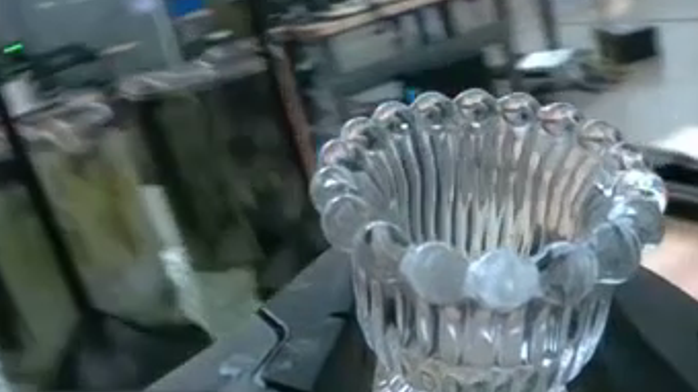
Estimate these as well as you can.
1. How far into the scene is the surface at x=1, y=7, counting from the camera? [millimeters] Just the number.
3991
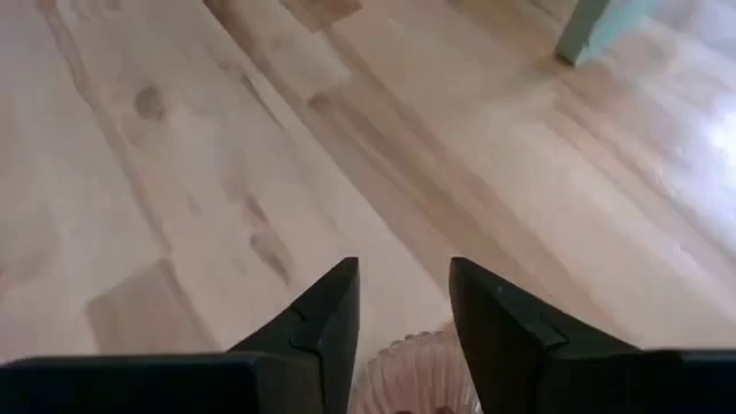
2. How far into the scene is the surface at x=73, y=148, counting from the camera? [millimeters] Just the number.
215
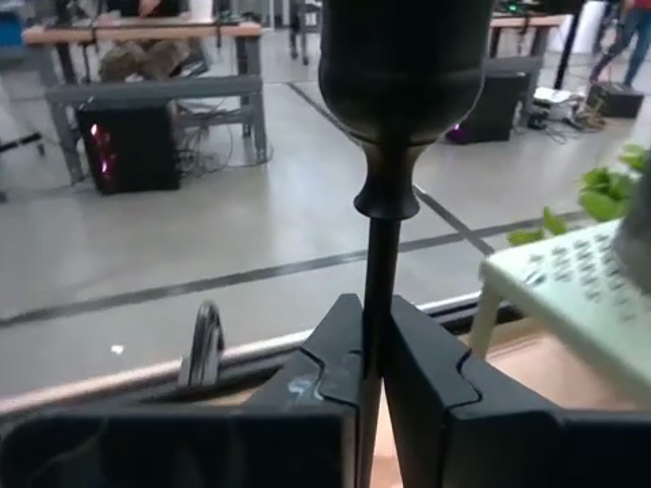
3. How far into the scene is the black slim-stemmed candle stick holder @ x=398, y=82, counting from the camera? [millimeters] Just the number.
73
